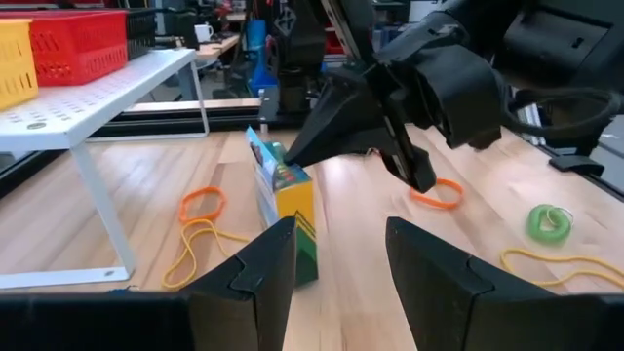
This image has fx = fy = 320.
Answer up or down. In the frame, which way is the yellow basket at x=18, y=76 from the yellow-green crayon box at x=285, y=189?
Up
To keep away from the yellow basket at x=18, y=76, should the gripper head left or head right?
Right
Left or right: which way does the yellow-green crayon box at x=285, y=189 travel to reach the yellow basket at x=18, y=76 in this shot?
Left
